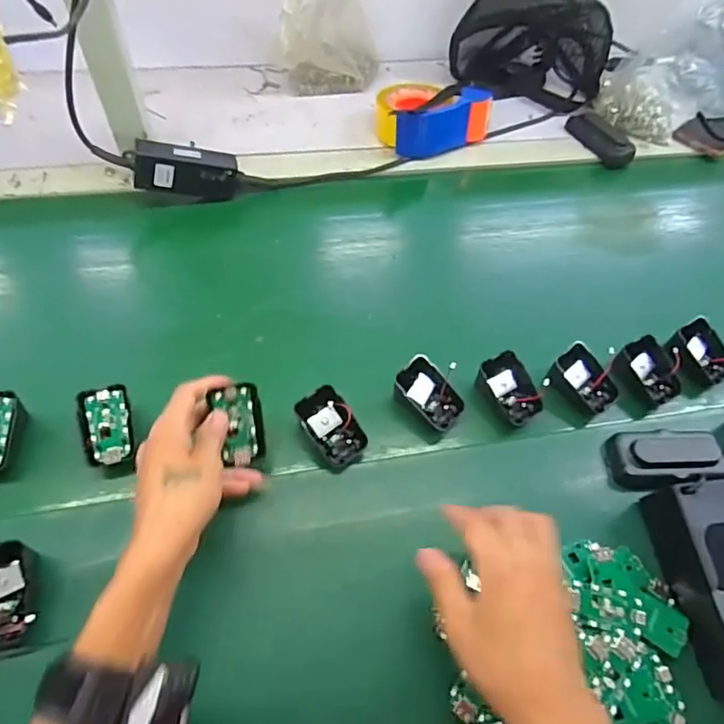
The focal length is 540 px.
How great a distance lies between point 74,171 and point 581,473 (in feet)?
2.290

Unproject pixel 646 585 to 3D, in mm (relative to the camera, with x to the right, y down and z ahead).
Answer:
(237, 186, 449)

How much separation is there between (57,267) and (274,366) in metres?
0.304

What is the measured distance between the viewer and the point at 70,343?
0.629 meters

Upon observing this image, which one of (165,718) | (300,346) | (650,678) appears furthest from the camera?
(300,346)

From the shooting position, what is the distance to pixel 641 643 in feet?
1.381

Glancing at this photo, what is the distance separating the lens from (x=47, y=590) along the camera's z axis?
0.444 meters

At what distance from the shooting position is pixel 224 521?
18.37 inches

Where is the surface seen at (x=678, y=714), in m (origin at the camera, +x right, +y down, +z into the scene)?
(0.241, 0.267, 0.411)

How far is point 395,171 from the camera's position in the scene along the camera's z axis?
74.5cm

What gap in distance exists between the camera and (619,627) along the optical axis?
42.4 cm

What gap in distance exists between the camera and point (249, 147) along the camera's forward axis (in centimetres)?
74.0

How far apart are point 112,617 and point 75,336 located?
1.303 ft

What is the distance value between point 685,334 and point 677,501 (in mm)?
210

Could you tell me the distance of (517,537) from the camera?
0.370m

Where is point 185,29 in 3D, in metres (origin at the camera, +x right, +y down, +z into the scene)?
(-0.322, -0.607, 0.968)

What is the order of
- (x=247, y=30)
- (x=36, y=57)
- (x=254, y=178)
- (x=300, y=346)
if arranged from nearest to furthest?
(x=300, y=346), (x=254, y=178), (x=36, y=57), (x=247, y=30)

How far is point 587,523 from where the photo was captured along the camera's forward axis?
0.494m

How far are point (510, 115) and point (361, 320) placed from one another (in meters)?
0.457

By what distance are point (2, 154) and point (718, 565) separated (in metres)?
0.946

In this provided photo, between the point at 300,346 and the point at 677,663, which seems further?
the point at 300,346

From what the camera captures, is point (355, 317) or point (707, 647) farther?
point (355, 317)

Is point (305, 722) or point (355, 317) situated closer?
point (305, 722)
